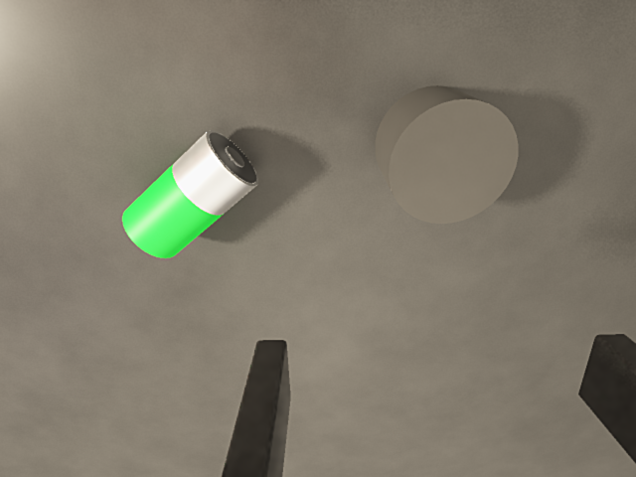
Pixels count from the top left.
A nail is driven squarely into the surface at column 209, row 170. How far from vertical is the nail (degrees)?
18°
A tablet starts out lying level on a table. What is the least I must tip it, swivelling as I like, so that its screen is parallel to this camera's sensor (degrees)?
30°
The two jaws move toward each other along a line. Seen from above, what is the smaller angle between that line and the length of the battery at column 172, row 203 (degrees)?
38°
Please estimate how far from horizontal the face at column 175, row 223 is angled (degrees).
8°
